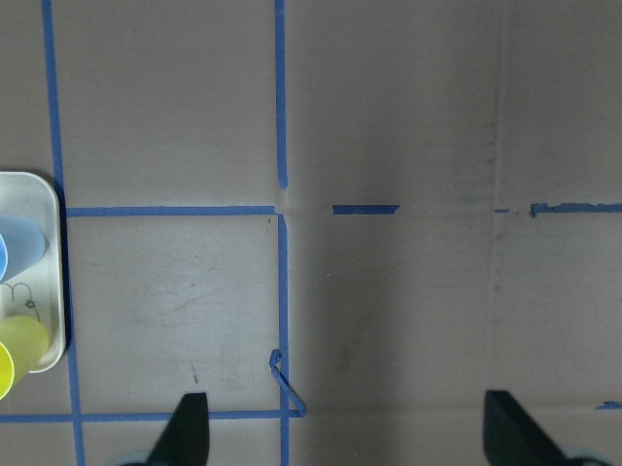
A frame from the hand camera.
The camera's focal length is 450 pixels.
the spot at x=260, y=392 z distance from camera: 522mm
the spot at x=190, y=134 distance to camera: 482mm
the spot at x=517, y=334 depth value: 523mm
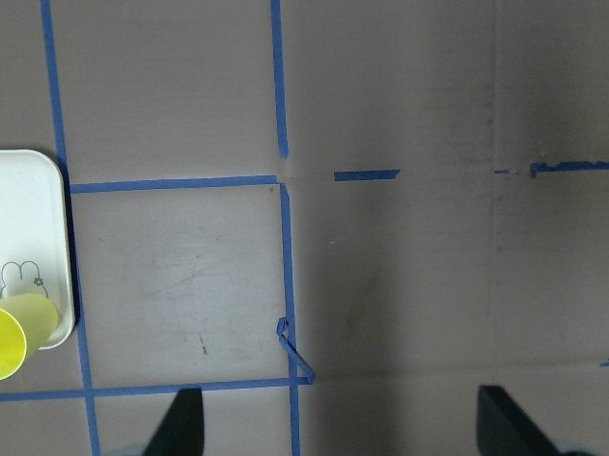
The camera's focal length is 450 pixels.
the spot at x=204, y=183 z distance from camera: 495mm
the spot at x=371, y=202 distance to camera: 502mm
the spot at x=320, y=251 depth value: 508mm
